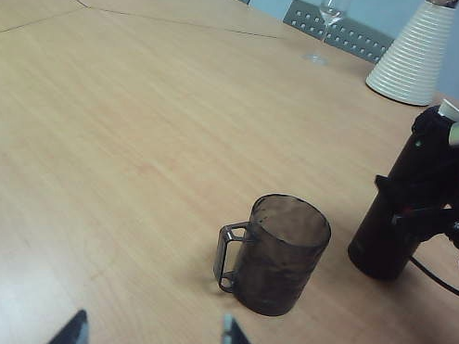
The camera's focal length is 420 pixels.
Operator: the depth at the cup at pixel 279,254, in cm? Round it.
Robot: It's about 37 cm away.
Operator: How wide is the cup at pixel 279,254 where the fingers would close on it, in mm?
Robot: Probably around 92 mm.
